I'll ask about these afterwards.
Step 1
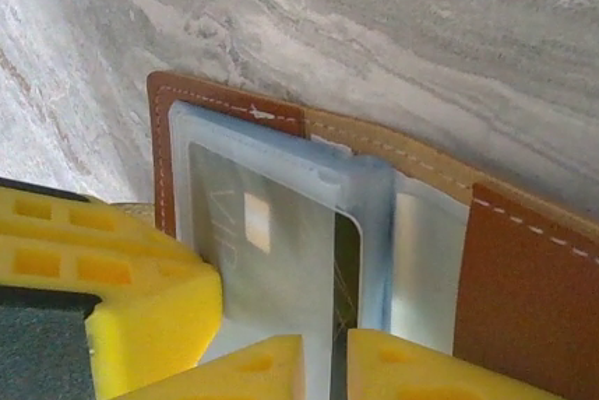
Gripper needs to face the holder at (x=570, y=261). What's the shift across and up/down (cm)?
Right by 3 cm, then up by 3 cm
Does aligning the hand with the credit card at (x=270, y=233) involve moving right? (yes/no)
No
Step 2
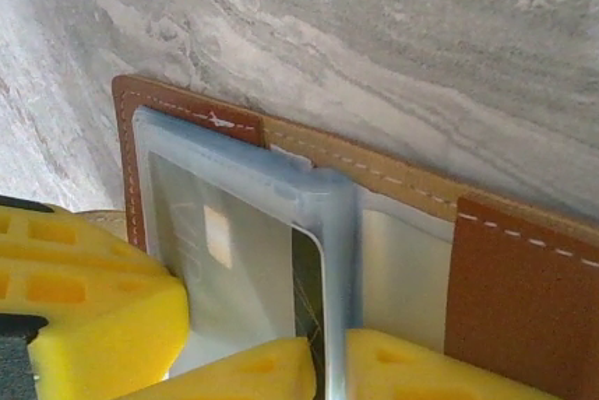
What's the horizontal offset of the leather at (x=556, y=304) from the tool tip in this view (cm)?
Right by 3 cm
